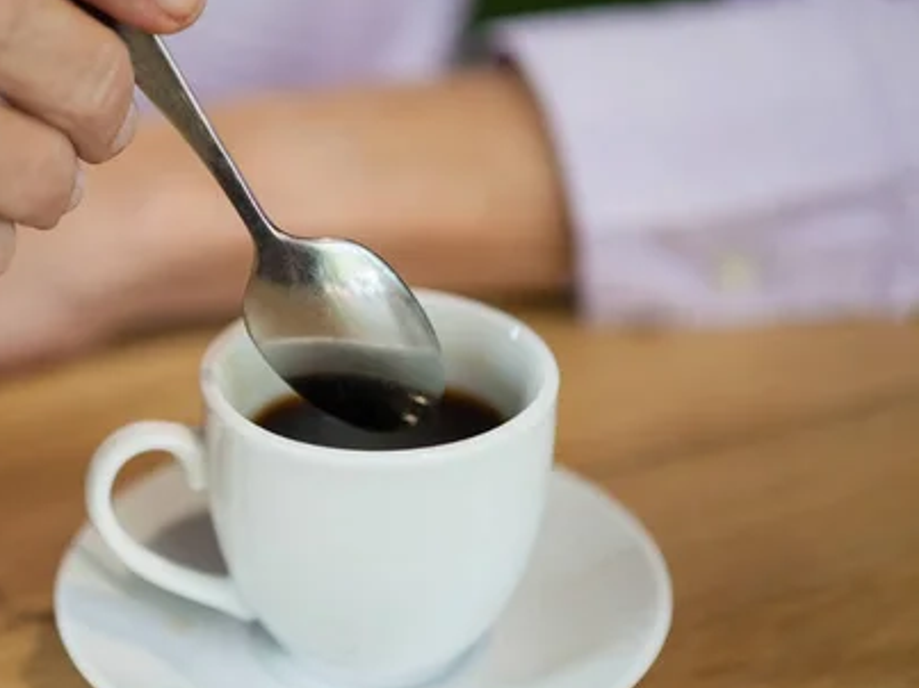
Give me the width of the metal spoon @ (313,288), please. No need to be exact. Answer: The metal spoon @ (313,288): about 3 centimeters.
